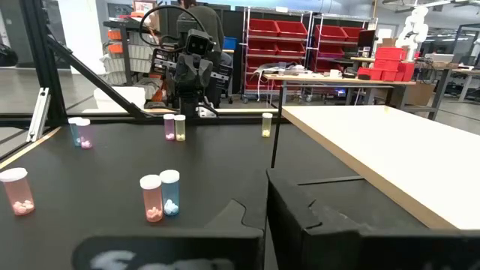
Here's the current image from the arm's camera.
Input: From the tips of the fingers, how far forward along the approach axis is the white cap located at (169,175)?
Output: Close to 19.8 cm.
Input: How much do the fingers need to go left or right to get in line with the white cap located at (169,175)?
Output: 11.0 cm to the left or so.
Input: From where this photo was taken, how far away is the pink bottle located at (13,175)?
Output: Around 31.9 cm.
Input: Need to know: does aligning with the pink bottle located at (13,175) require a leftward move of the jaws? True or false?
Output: true
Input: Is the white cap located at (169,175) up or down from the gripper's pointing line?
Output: In the tool frame, pointing straight at the white cap located at (169,175) requires the gripper to move down.
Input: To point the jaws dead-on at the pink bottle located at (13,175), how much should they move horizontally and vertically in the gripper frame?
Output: Move the gripper 31.3 cm to the left and 10.6 cm down.
